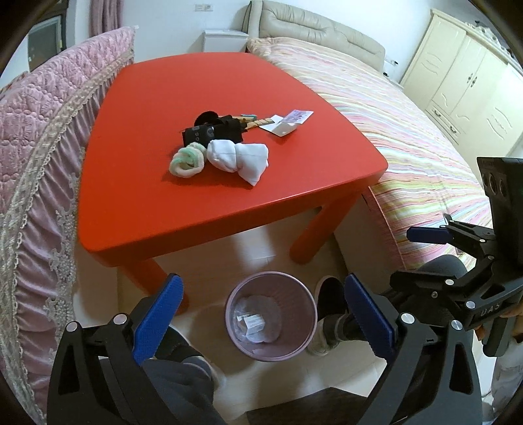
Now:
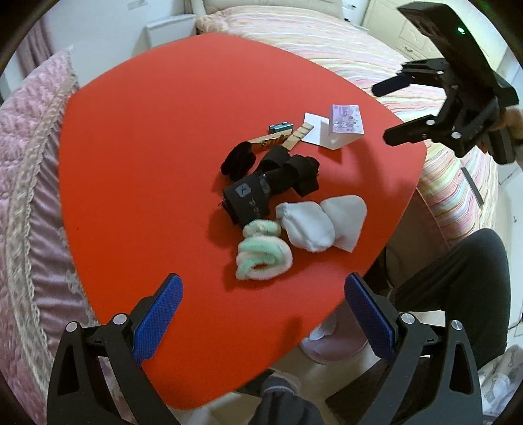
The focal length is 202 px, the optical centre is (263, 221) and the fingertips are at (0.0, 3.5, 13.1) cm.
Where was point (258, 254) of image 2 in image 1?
[184, 154]
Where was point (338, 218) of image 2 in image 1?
[241, 151]
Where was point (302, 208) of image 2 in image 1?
[221, 141]
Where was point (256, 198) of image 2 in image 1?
[200, 133]
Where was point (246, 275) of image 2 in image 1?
[175, 169]
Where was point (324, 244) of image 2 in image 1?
[227, 164]
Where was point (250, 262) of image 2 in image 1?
[178, 159]
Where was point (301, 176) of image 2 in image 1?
[231, 128]
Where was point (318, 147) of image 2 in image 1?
[269, 132]
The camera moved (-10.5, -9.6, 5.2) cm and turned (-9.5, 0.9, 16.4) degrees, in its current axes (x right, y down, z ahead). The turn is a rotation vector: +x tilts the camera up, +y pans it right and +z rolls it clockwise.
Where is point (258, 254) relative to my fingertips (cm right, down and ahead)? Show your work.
Match in image 1: (184, 154)
Lens distortion: small
Corrected for the turn = (184, 154) rotated by (9.5, -0.9, -16.4) degrees = (153, 142)
Parallax in y = 142 − 254 = -112 px
Pixels from centre = 142 − 221 = -79 px
Depth = (focal length × move down − pixels from centre × move ahead) / parallax = (202 × (-9.6) − (-79) × 5.2) / (-112) = (-1939.2 − (-410.8)) / (-112) = -1528.4 / (-112) = 13.6 cm
Right of the camera = (x − centre x) × depth / focal length = (258 − 263) × 13.6 / 202 = -0.3 cm
Down from the camera = (y − centre y) × depth / focal length = (254 − 221) × 13.6 / 202 = 2.2 cm
From the fingertips = (right, down, depth) − fingertips = (-0.3, 2.2, 13.6) − (0.0, 3.5, 13.1) = (-0.3, -1.3, 0.5) cm
Between the fingers? maybe
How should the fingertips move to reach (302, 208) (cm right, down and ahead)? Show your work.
Match in image 1: (221, 141)
Lens distortion: too large to triangulate
Depth ≈ 13.7 cm
Right of the camera = (x − centre x) × depth / focal length = (302 − 263) × 13.7 / 202 = 2.6 cm
Down from the camera = (y − centre y) × depth / focal length = (208 − 221) × 13.7 / 202 = -0.9 cm
From the fingertips = (right, down, depth) − fingertips = (2.6, -0.9, 13.7) − (0.0, 3.5, 13.1) = (2.6, -4.4, 0.6) cm
Between the fingers? no
